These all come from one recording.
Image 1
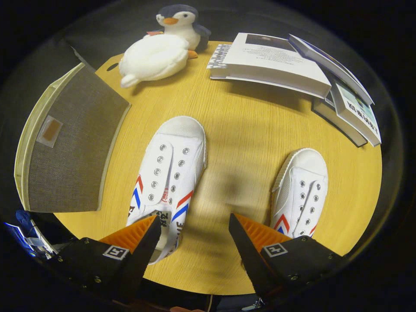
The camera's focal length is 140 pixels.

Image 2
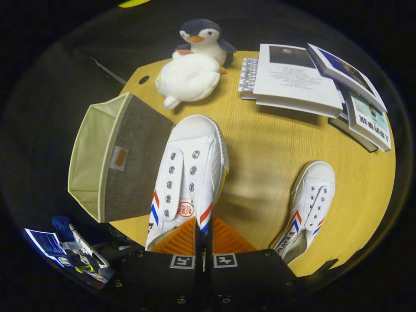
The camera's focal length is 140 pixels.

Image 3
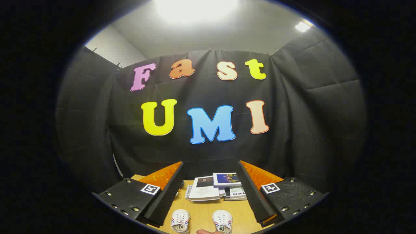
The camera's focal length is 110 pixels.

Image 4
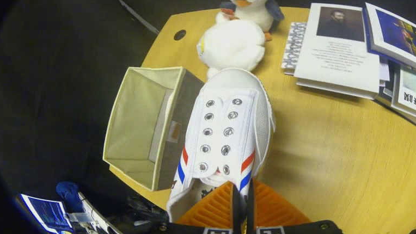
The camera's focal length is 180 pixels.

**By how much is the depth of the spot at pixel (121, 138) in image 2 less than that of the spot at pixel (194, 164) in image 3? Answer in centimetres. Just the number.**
60.1

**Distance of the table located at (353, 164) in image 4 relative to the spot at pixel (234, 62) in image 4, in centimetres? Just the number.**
37.8

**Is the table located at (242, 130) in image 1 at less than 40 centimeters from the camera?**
yes

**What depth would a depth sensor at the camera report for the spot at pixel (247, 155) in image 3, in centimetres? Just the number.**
81.6

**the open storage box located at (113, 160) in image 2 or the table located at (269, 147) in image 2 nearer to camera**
open storage box

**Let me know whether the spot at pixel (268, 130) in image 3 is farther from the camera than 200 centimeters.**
no

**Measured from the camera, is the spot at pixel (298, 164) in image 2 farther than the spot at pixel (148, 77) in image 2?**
no

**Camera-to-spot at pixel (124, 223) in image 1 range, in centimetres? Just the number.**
20.0

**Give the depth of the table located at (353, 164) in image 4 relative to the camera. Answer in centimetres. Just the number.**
27.7

